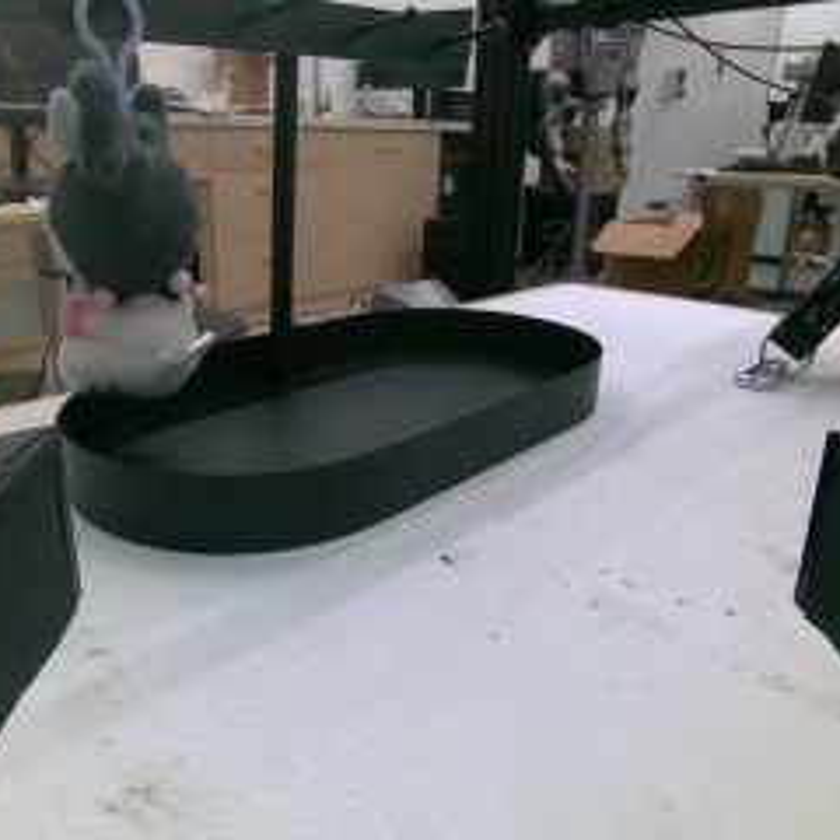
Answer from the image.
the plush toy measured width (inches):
2.2
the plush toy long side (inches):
4.7
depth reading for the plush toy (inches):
11.4
